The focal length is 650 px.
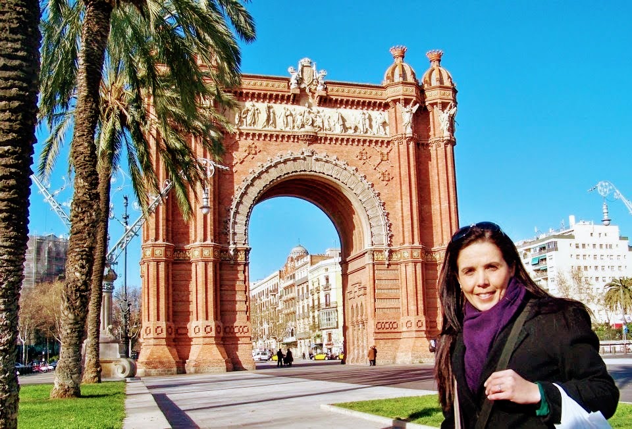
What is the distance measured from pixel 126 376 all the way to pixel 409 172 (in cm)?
1626

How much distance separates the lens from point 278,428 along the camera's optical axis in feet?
30.6

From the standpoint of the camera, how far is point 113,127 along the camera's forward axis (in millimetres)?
19516

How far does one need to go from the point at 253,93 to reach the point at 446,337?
29424 millimetres

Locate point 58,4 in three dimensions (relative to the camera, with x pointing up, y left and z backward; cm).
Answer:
(490, 602, -1523)

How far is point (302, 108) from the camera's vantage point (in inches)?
1266

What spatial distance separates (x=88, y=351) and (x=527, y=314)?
57.2ft

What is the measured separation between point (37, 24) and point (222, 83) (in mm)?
11551

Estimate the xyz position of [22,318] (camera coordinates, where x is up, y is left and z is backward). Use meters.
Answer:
(-9.69, 27.48, -60.97)

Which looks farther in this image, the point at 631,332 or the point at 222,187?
the point at 631,332

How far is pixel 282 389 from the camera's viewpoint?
1664 cm

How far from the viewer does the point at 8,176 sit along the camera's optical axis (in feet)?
20.7

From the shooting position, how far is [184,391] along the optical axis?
1753cm

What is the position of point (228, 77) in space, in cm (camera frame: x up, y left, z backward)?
(346, 221, -1652)

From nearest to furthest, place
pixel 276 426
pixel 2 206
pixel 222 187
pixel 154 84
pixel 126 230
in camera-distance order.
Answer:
pixel 2 206
pixel 276 426
pixel 154 84
pixel 126 230
pixel 222 187

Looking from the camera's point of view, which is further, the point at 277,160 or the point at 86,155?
the point at 277,160

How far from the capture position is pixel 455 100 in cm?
3328

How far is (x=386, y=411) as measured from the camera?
405 inches

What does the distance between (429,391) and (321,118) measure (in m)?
19.9

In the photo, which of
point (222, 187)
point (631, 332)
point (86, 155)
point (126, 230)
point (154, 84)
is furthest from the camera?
point (631, 332)

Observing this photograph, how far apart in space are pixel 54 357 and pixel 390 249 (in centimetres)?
5462

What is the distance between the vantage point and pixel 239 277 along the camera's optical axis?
29.7m

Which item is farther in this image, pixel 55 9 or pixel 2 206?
pixel 55 9
